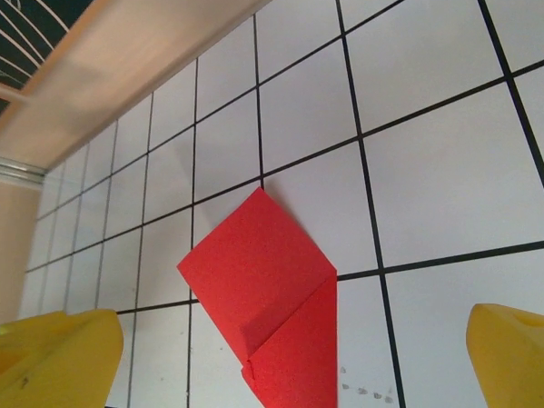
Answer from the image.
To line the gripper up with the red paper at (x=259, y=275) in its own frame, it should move 0.022 meters to the left and 0.115 meters down.
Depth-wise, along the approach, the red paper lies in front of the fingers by 0.160 meters.
